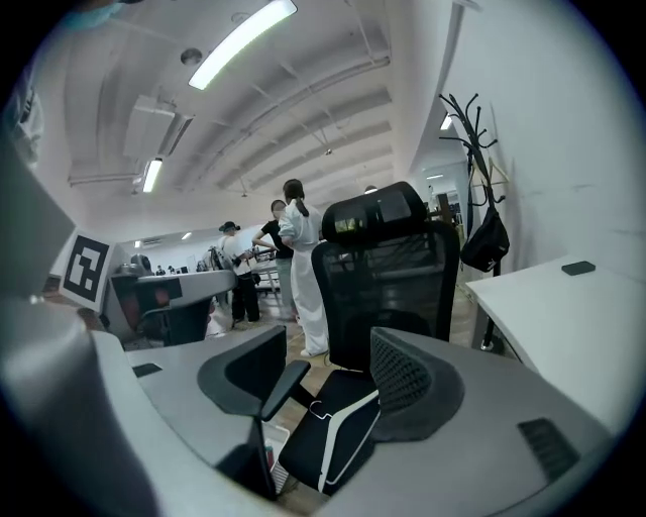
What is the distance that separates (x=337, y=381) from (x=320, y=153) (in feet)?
16.88

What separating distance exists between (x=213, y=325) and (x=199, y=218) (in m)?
3.50

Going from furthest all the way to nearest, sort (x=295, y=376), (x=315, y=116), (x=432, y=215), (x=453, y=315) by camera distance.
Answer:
(x=315, y=116), (x=432, y=215), (x=453, y=315), (x=295, y=376)

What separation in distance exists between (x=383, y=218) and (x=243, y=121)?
3.19 meters

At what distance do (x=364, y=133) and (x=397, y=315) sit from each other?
4.67 m

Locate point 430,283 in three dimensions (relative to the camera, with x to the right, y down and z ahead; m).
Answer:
(0.336, 0.094, 0.427)

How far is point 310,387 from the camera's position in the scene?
0.92 m

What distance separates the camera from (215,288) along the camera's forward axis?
142 millimetres

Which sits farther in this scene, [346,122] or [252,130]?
[346,122]

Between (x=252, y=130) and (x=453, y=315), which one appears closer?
(x=453, y=315)

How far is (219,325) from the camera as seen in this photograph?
7.156 ft

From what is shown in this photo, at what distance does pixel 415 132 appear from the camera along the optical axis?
6.088ft

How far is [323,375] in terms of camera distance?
101.2 cm

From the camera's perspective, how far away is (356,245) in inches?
22.14

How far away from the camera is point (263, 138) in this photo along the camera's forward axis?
3047mm

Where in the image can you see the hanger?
(347,438)

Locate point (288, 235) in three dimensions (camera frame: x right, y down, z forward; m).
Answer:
(-0.276, -0.135, 1.143)

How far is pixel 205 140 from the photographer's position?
2.21m
